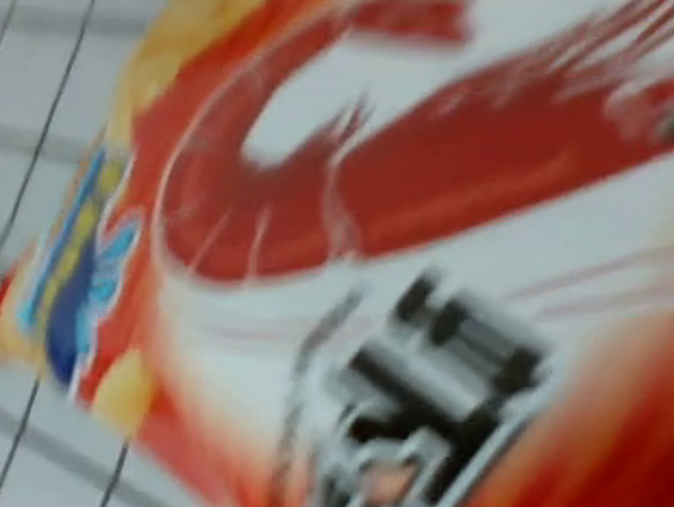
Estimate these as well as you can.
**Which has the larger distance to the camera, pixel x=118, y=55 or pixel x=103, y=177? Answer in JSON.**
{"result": "pixel x=118, y=55"}

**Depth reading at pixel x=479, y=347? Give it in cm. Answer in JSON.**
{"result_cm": 16}

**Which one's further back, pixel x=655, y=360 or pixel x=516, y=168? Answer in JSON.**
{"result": "pixel x=516, y=168"}

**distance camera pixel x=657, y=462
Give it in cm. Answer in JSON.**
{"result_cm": 14}

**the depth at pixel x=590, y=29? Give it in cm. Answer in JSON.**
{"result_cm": 18}

